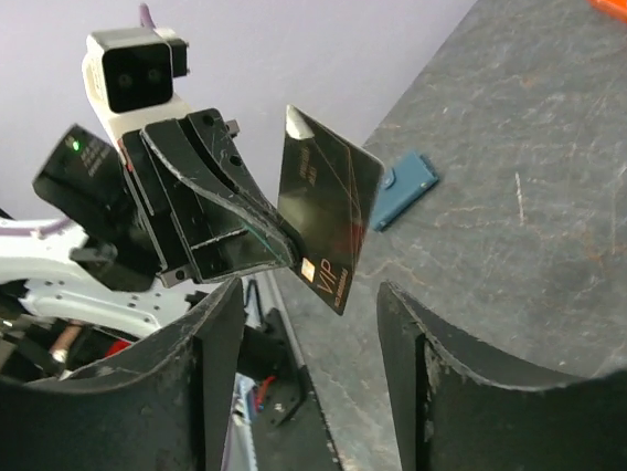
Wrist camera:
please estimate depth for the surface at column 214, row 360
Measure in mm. 100 millimeters.
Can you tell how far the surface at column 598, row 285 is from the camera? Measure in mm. 322 millimeters.
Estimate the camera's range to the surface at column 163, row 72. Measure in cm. 27 centimeters.
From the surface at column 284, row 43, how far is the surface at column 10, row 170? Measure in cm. 50 centimeters.
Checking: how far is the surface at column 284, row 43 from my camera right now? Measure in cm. 73 centimeters.
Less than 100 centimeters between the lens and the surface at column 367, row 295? Yes.
